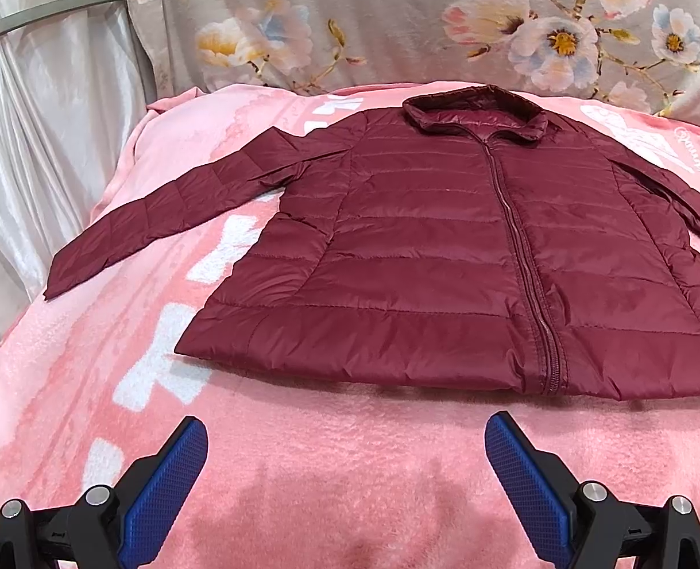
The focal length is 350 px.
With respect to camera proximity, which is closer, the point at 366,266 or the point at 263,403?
the point at 263,403

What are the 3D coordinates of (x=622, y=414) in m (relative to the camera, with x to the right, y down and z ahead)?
(0.187, 0.082, 0.177)

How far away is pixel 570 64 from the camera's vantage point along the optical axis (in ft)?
1.804

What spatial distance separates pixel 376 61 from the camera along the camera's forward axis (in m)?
0.653

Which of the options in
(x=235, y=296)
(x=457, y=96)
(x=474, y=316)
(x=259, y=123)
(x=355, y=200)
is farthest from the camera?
(x=259, y=123)

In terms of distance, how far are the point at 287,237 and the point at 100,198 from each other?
500 mm

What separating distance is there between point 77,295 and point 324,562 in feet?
1.411

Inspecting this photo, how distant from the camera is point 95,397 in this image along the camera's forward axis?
0.801 ft

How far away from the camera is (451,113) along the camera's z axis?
545mm

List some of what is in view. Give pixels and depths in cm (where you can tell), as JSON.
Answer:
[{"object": "dark red quilted jacket", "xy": [438, 258], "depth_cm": 27.9}, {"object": "grey floral cloth", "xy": [461, 11]}, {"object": "pink blanket", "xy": [346, 510], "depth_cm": 17.0}]

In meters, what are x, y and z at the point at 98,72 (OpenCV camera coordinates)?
(-0.501, -0.449, 0.489)

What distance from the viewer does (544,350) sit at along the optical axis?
18.4 cm

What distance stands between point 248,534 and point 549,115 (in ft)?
2.207

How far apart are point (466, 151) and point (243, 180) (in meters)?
0.307

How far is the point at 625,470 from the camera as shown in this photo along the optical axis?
15.0 cm

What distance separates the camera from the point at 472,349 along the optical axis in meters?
0.193

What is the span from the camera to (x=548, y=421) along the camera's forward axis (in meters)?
0.188

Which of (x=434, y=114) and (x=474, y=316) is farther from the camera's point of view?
(x=434, y=114)
